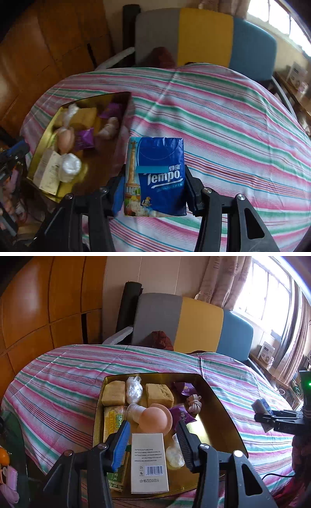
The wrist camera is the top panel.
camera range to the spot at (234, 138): 24 centimeters
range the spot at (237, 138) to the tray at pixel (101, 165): 32 centimeters
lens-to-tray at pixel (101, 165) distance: 23 centimeters
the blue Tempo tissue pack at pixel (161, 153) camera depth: 10 centimeters
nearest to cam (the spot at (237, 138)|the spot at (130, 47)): The spot at (237, 138)
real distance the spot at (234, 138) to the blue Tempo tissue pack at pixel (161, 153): 23 centimeters
